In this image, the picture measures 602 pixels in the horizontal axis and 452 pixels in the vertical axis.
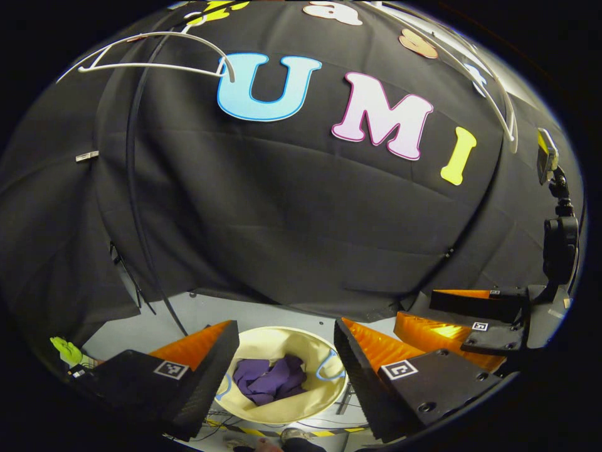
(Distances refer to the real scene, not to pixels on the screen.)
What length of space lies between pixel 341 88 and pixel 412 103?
25.4 cm

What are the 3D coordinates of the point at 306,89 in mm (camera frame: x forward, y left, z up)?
(438, -24, 432)

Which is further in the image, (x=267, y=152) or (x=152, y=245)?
(x=152, y=245)

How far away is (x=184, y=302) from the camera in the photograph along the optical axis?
0.89 metres

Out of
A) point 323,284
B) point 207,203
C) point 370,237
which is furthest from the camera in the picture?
point 323,284

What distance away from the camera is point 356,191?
0.60 m

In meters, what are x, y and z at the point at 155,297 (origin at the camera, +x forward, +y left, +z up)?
(0.816, 0.782, -0.443)

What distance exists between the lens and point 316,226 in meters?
0.66

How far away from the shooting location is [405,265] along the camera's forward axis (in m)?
0.78

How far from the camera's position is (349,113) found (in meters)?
0.48

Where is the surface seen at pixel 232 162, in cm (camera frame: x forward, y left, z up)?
(52.6, 19.2, 20.7)

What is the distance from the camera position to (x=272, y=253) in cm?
71.8

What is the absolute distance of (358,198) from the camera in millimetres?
616

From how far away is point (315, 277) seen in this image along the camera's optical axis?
2.641 feet

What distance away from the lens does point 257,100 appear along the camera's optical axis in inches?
17.40

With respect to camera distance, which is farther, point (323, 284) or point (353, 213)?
point (323, 284)

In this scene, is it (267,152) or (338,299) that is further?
(338,299)

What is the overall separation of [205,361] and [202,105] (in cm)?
63.1

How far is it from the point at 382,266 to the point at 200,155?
80.7 cm

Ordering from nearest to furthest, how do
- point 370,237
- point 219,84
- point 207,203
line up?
1. point 219,84
2. point 207,203
3. point 370,237

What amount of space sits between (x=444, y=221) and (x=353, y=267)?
17.56 inches

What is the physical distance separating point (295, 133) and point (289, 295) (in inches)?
29.89

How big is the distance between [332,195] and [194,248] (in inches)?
21.82
